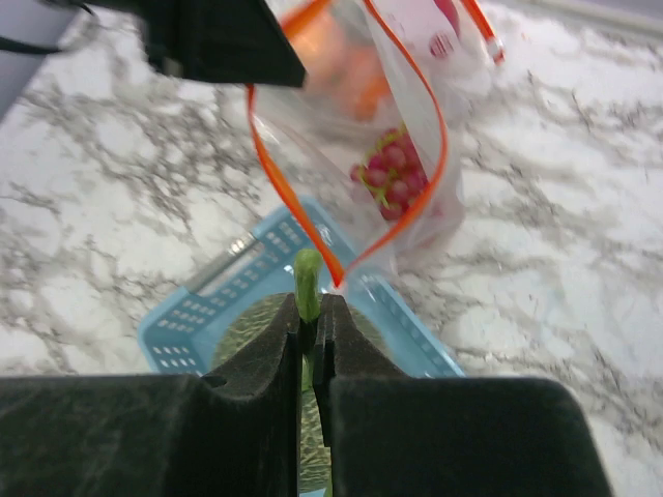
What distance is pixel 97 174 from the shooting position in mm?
534

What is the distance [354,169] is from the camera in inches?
14.21

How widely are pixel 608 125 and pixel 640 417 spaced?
29.2 centimetres

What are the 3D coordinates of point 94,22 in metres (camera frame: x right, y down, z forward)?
(-0.361, -0.346, 0.610)

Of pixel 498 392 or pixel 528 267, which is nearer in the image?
pixel 498 392

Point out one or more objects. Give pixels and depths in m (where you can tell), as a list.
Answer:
- basket [198, 312]: 0.410 m
- melon [250, 324]

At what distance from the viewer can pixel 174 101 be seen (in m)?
0.543

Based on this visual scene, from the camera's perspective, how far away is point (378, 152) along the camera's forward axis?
14.14 inches

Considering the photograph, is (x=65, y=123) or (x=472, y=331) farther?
(x=65, y=123)

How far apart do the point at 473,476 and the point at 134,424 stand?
26 mm

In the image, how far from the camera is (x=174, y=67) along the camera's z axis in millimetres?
206

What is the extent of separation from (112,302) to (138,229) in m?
0.093

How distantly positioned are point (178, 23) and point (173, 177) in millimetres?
328

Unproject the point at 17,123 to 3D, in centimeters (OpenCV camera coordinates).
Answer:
(-45.8, -18.4, 58.4)

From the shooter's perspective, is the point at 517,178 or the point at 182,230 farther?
the point at 182,230

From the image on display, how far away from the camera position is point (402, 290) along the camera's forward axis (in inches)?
16.70

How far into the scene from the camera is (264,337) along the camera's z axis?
3.95 inches

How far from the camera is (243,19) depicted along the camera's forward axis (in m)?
0.227
